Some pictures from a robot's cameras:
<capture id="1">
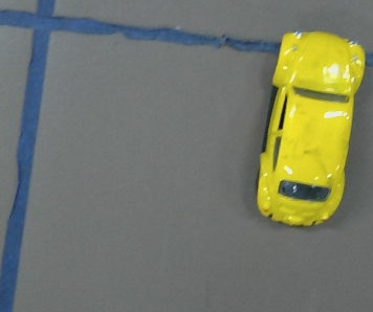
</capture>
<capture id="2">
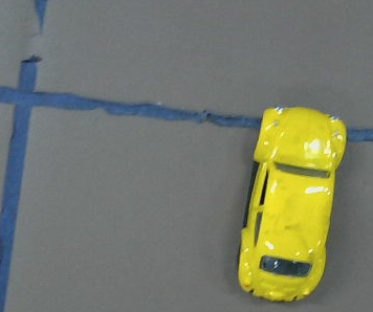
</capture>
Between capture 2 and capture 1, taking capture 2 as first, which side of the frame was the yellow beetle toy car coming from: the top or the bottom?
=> The bottom.
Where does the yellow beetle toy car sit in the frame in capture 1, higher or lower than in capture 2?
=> Higher.
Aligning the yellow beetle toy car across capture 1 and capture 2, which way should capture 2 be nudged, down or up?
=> Up.
